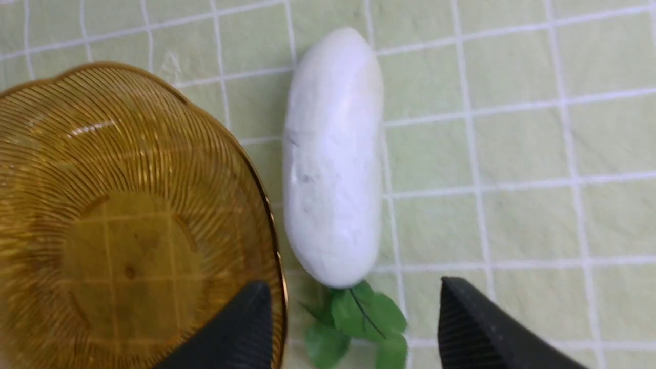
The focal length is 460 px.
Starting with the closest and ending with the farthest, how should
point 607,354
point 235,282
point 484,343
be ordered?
point 484,343
point 607,354
point 235,282

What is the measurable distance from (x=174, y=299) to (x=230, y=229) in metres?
0.061

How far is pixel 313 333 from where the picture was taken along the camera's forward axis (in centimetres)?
26.7

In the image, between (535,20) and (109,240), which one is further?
(109,240)

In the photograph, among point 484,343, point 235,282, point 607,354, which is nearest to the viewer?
point 484,343

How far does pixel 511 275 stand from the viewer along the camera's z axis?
0.811 ft

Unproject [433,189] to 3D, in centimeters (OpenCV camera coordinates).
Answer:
(5.3, -0.2, 25.8)

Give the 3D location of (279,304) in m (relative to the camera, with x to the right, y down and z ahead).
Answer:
(-0.030, 0.057, 0.240)

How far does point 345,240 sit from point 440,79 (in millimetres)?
108

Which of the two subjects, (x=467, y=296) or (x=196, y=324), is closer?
(x=467, y=296)

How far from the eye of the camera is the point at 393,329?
254 millimetres

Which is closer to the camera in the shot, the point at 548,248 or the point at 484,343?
the point at 484,343

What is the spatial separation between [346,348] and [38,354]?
0.696ft

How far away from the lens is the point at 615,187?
0.236 metres

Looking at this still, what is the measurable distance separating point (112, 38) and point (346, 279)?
0.726 feet

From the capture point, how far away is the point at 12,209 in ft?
1.016

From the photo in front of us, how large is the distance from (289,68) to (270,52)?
0.64 inches

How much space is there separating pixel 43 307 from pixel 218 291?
13.1 cm

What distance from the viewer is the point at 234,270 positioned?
0.281 meters

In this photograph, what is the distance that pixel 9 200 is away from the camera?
0.308 metres

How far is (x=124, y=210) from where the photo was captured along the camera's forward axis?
30.2 centimetres

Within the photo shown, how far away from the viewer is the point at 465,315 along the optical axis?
95 mm

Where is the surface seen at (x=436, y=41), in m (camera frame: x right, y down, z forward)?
(0.055, -0.084, 0.259)
